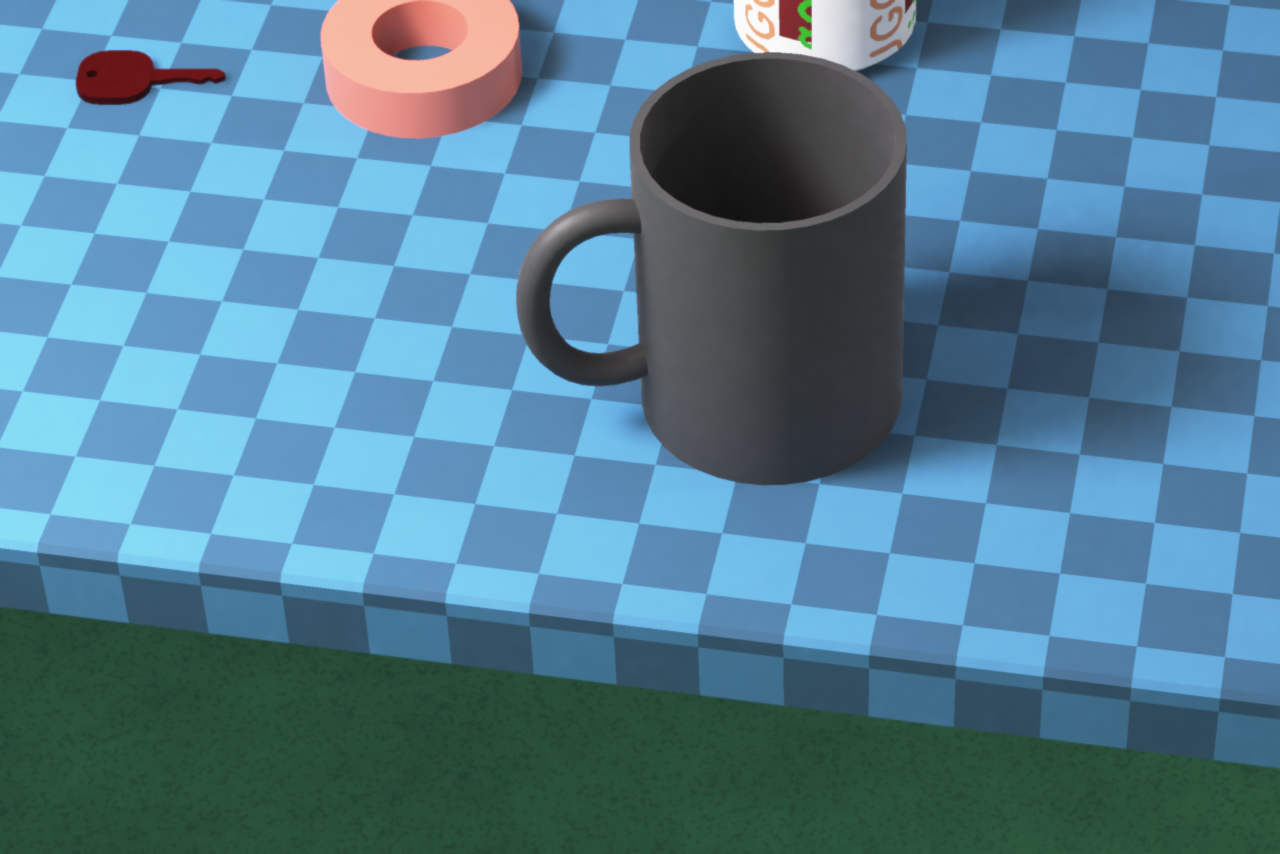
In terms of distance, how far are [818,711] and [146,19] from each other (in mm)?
699

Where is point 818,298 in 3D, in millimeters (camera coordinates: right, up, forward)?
(50, 36, 1073)

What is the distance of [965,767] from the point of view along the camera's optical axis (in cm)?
185.1

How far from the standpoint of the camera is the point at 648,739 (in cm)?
187.1

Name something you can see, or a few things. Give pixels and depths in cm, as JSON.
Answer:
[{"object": "key", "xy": [131, 77], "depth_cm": 126.5}]

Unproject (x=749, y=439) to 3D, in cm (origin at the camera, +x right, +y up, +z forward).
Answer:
(3.2, -0.4, 110.9)

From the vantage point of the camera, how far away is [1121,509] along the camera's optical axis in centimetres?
110.9

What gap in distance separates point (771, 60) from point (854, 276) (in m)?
0.075

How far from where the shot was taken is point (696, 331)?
1087mm

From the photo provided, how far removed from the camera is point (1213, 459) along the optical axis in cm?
112.3

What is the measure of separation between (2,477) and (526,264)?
0.176m

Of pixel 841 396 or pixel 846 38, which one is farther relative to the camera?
pixel 846 38

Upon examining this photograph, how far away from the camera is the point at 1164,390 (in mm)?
1145

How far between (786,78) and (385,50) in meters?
0.206

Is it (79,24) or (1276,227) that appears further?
(79,24)

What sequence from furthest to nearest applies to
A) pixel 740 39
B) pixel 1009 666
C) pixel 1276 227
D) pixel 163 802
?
pixel 163 802
pixel 740 39
pixel 1276 227
pixel 1009 666

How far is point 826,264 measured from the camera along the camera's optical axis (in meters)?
1.065

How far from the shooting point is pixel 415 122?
123.8 centimetres
